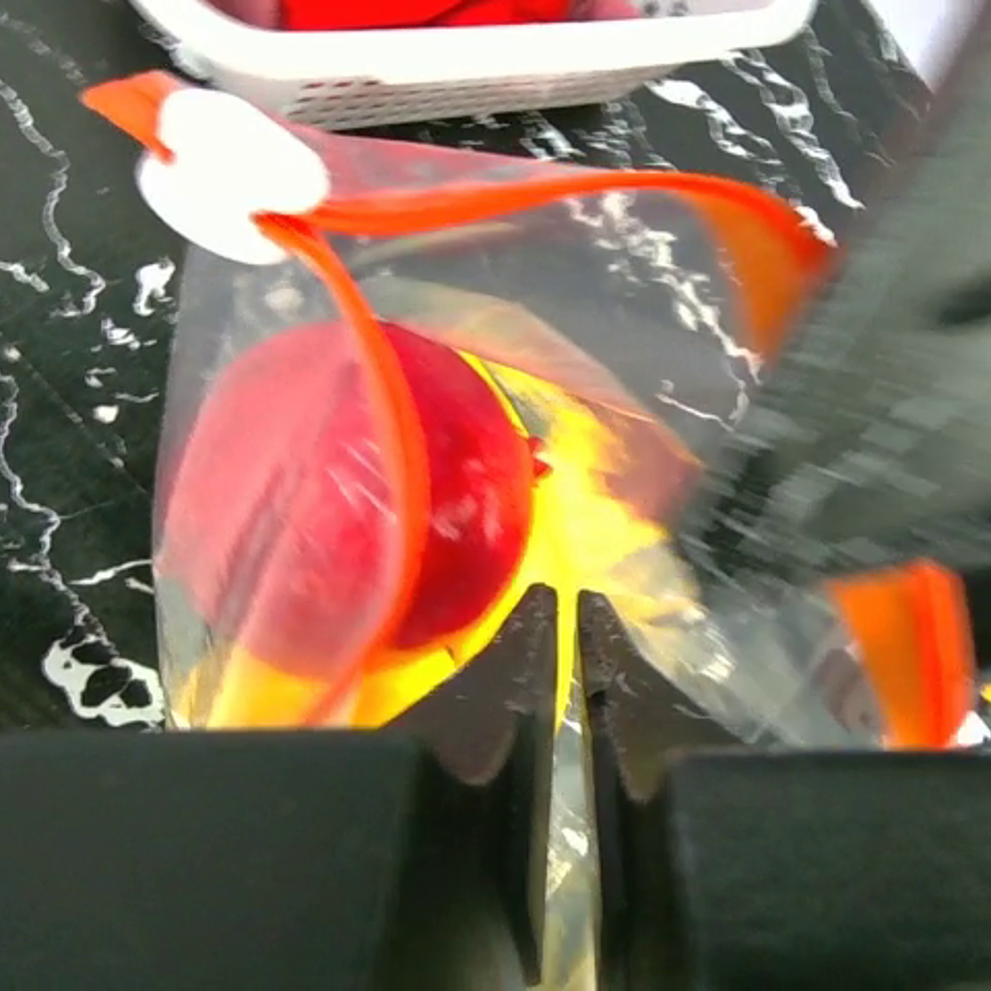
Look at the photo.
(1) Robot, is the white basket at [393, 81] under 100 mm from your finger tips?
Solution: no
